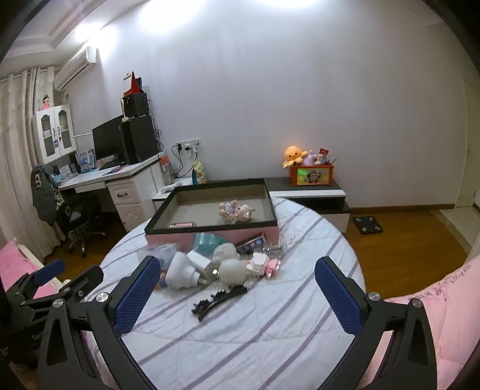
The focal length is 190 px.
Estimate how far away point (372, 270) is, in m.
0.976
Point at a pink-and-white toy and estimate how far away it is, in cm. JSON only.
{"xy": [264, 264], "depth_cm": 29.4}
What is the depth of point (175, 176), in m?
1.667
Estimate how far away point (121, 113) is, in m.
1.444
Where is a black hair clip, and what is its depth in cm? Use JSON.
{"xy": [217, 300], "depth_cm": 25.4}
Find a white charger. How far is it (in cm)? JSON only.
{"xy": [199, 262], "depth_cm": 29.6}
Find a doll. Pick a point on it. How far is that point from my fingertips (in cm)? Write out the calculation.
Where the fingertips would meet: pixel (237, 256), depth ≈ 12.9 cm
Doll: pixel (237, 211), depth ≈ 43.0 cm
Ahead = object depth − fingertip depth = 43.0 − 12.9 = 30.1 cm
Right of the fingertips ≈ 0.1 cm
Down from the fingertips ≈ -2.3 cm
Distance = √(ahead² + right² + down²) = √(30.1² + 0.1² + (-2.3)²) = 30.2 cm
